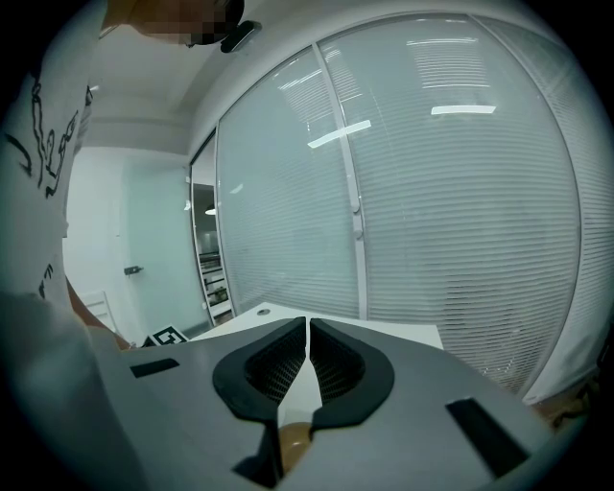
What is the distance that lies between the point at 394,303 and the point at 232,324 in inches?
26.38

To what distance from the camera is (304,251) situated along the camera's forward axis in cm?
68.7

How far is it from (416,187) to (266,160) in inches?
30.05

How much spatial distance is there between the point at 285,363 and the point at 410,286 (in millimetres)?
540

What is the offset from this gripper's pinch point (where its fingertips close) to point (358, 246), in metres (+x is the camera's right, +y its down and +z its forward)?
(0.195, -0.042, 0.414)

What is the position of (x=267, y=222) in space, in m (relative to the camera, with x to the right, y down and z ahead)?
(-0.228, -0.118, 0.788)

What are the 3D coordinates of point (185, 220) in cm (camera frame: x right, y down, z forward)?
(-150.1, -29.4, 145.4)

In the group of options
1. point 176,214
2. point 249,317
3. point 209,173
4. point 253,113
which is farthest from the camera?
point 209,173

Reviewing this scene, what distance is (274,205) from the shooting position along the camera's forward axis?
75.1 centimetres

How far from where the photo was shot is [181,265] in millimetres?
1374

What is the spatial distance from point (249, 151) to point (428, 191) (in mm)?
993

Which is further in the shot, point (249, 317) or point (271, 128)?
point (271, 128)

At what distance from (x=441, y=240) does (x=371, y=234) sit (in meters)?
0.248

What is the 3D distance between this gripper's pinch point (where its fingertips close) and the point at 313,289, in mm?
599

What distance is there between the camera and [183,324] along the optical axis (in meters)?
1.260

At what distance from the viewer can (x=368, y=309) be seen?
0.525m

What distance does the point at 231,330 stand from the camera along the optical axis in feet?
1.620

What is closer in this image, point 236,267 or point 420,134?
point 420,134

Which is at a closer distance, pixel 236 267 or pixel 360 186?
pixel 360 186

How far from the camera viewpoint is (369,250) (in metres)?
0.521

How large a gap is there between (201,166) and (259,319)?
2069 mm

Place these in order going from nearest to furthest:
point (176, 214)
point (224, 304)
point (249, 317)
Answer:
point (249, 317) < point (176, 214) < point (224, 304)

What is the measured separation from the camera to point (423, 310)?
16.61 inches

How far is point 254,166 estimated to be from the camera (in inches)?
31.67

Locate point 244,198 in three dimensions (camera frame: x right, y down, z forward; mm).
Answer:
(-415, -300, 874)

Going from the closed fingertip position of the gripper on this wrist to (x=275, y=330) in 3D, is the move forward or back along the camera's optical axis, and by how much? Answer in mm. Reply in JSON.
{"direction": "back", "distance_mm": 20}

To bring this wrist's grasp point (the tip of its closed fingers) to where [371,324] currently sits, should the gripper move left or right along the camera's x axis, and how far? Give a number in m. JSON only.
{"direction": "right", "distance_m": 0.233}
